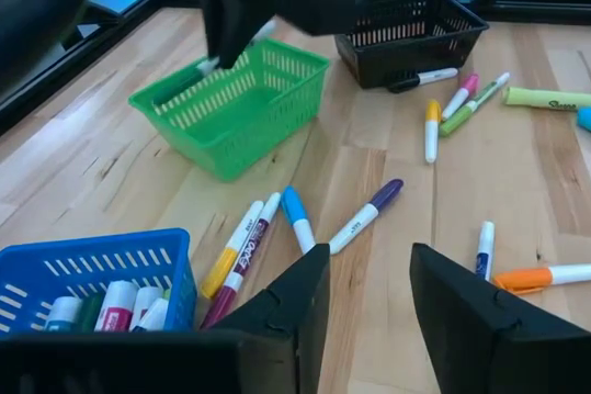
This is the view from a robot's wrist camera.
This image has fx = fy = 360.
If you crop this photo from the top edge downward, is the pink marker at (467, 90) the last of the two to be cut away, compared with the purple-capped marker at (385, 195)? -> No
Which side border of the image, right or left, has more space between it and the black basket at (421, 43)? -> Left
